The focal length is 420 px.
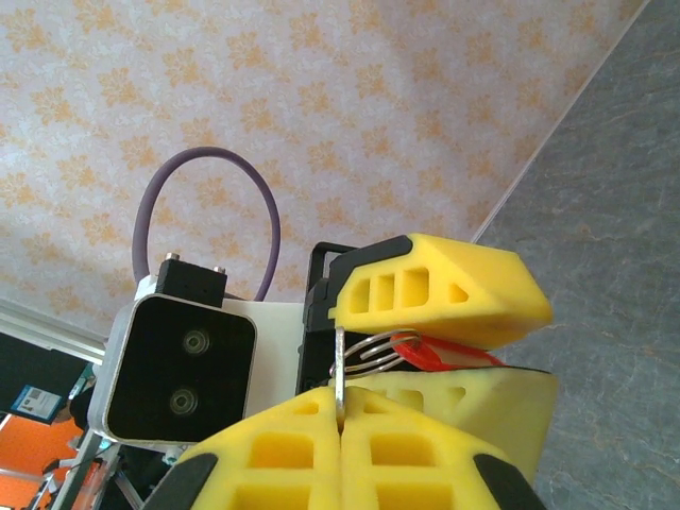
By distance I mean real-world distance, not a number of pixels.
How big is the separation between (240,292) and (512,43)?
0.63 metres

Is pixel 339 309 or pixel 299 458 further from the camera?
pixel 339 309

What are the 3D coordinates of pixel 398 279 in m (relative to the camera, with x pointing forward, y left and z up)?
(0.116, -0.015, -0.008)

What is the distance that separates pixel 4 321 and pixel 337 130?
2.004ft

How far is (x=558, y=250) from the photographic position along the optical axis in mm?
547

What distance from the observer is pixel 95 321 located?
70.7cm

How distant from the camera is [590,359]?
1.449 feet

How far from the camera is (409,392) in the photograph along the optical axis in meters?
0.10

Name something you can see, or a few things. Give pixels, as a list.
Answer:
- silver key (340, 367)
- wire keyring (377, 349)

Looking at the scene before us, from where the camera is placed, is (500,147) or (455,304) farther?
(500,147)

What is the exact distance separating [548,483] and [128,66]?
2.409 feet

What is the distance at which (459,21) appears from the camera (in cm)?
65.3

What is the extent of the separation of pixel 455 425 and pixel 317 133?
62.8 cm

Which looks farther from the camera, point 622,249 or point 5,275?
point 5,275

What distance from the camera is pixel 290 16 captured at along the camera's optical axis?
0.60 meters

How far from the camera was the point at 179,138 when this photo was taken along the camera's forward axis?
0.63 metres

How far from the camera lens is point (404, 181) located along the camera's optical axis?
73.0cm

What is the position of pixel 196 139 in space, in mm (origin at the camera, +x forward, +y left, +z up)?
(635, 227, 171)
